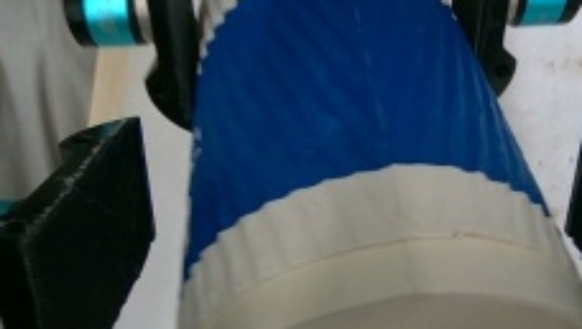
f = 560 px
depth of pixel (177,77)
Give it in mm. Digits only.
121
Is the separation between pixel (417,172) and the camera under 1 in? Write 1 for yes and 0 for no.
0
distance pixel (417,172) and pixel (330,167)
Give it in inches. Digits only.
0.5
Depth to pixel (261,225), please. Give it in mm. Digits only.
70
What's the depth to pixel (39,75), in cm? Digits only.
33.5
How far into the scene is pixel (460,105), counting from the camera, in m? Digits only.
0.079
